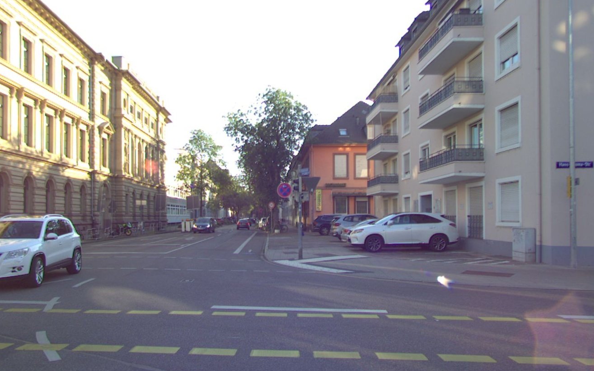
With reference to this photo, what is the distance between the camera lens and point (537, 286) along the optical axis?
1096 centimetres

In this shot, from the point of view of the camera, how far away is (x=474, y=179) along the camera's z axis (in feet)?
64.8

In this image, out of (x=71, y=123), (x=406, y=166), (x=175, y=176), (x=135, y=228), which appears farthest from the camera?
(x=175, y=176)

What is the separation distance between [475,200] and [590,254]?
5.87m

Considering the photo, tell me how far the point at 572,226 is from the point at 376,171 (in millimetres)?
23284

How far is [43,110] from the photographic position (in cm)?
3211

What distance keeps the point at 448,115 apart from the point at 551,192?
692cm

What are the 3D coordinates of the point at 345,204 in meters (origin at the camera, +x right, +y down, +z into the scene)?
(4.99, 1.98, 48.44)

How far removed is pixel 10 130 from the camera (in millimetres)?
27796

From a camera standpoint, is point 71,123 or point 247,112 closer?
point 71,123

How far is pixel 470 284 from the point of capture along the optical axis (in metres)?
11.3

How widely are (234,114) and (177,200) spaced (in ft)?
130

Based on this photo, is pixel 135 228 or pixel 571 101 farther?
pixel 135 228

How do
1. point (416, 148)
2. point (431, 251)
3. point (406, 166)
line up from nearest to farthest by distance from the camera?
point (431, 251)
point (416, 148)
point (406, 166)

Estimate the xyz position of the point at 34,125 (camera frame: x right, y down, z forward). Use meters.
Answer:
(-18.63, -4.15, 30.70)

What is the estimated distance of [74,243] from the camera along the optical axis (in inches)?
479

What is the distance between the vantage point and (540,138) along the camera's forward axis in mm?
14998

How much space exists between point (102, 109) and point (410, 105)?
101 ft

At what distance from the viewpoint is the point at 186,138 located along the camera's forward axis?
66.8m

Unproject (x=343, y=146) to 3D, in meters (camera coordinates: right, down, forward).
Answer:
(4.39, -3.59, 44.34)

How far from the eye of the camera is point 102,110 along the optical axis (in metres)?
44.1

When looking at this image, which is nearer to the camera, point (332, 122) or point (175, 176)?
point (332, 122)

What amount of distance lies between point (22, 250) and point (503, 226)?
51.5ft
